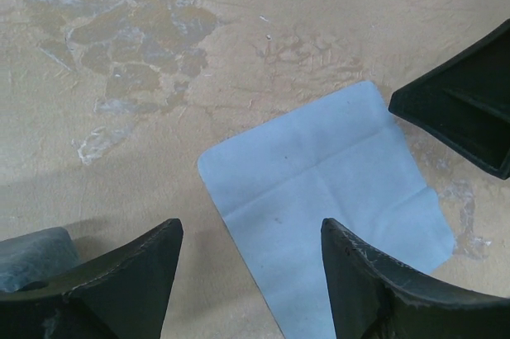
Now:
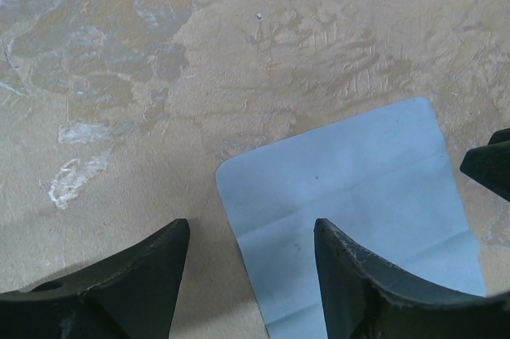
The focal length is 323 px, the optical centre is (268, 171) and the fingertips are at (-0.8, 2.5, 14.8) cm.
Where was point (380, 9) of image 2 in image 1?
[367, 44]
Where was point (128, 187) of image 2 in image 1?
[144, 156]
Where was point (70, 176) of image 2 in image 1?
[98, 140]
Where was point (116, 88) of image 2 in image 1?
[147, 76]
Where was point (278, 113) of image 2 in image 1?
[276, 113]
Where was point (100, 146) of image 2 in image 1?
[126, 119]
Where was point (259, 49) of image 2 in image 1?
[266, 62]
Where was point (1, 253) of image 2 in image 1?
[29, 194]
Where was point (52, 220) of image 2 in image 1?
[76, 173]
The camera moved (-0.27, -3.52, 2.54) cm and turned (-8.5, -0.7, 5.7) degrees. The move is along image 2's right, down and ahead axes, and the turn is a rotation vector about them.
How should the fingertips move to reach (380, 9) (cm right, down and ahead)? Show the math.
Match in image 1: (367, 44)
Lens distortion: small
Without the rotation = (367, 44) rotated by (8.5, 0.7, -5.7) degrees = (362, -26)
Disparity in y = -26 - 9 = -35 px
Pixels from centre = -26 - 171 = -197 px
Depth = (focal length * move down - pixels from centre * move ahead) / disparity = (323 * (-3.52) - (-197) * 2.54) / (-35) = (-1136.96 - (-500.38)) / (-35) = -636.58 / (-35) = 18.2 cm
Right of the camera = (x - centre x) * depth / focal length = (380 - 268) * 18.2 / 323 = 6.3 cm
Down from the camera = (y - centre y) * depth / focal length = (9 - 171) * 18.2 / 323 = -9.1 cm
Offset = (right, down, depth) - fingertips = (6.3, -9.1, 18.2) - (-0.8, 2.5, 14.8) = (7.1, -11.6, 3.4) cm
Between the fingers? no
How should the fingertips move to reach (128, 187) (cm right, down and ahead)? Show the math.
Match in image 1: (144, 156)
Lens distortion: small
Without the rotation = (144, 156) rotated by (8.5, 0.7, -5.7) degrees = (143, 120)
Disparity in y = 120 - 187 = -67 px
Pixels from centre = 120 - 171 = -51 px
Depth = (focal length * move down - pixels from centre * move ahead) / disparity = (323 * (-3.52) - (-51) * 2.54) / (-67) = (-1136.96 - (-129.54)) / (-67) = -1007.42 / (-67) = 15.0 cm
Right of the camera = (x - centre x) * depth / focal length = (128 - 268) * 15.0 / 323 = -6.5 cm
Down from the camera = (y - centre y) * depth / focal length = (187 - 171) * 15.0 / 323 = 0.7 cm
Offset = (right, down, depth) - fingertips = (-6.5, 0.7, 15.0) - (-0.8, 2.5, 14.8) = (-5.7, -1.8, 0.2) cm
Between the fingers? no
